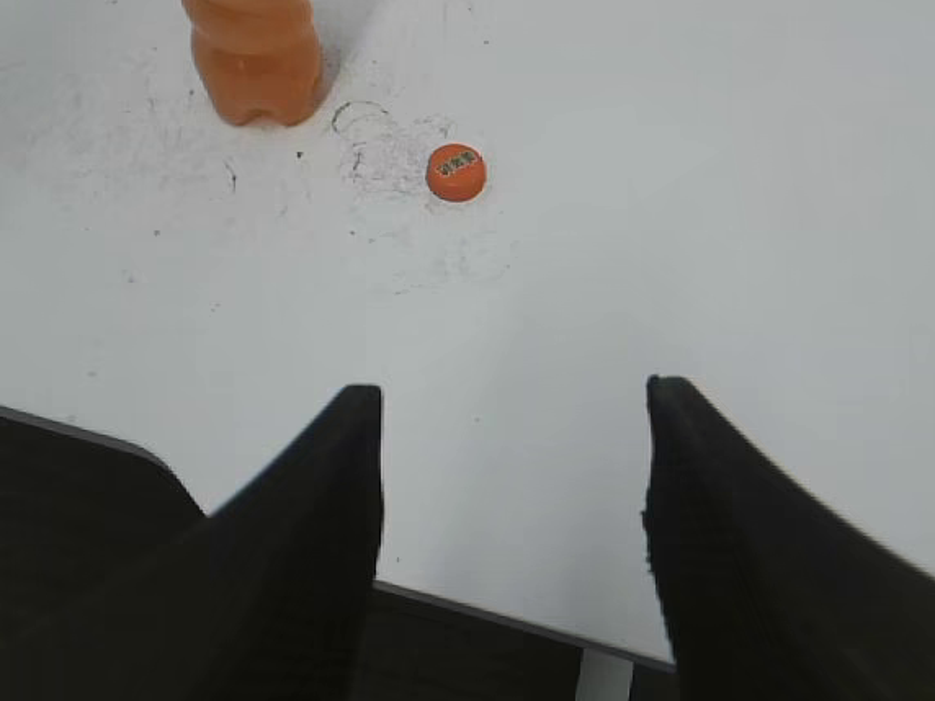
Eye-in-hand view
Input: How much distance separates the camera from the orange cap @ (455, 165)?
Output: 394 mm.
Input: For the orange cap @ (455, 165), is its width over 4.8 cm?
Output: No.
